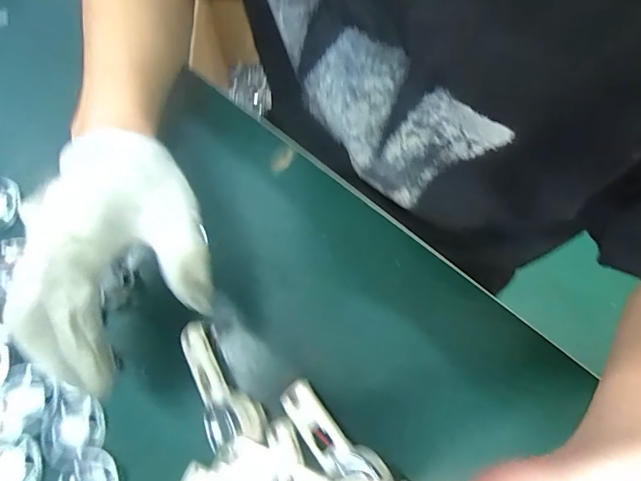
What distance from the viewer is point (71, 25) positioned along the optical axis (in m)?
0.711

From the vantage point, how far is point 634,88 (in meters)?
0.179

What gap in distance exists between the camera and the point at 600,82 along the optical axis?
0.615ft

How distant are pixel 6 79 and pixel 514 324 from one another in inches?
26.46

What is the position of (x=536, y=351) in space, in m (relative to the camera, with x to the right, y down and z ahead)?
(0.166, 0.086, 0.309)

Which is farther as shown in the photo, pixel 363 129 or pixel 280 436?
pixel 363 129

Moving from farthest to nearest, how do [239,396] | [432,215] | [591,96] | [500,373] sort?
[432,215]
[500,373]
[239,396]
[591,96]

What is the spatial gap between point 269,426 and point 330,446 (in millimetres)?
44

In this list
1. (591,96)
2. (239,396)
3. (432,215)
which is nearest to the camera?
(591,96)

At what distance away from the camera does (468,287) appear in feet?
1.081

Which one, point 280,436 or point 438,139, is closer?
point 280,436

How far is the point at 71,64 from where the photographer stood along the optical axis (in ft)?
2.318

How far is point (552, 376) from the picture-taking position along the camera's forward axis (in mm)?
301

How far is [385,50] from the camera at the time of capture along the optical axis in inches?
10.58

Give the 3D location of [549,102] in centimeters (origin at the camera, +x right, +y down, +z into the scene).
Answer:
(12.4, -7.4, 21.7)

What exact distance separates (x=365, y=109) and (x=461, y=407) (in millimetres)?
232

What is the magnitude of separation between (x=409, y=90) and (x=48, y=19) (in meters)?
0.655

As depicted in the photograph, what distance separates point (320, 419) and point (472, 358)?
0.128 metres

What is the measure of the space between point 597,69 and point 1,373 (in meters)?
0.397

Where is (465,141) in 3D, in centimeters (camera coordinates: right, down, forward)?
(10.6, -7.2, 29.5)

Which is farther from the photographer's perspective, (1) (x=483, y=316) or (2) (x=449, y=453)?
(1) (x=483, y=316)

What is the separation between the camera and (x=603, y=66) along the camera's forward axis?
181 mm

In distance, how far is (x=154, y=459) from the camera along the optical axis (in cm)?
28.8
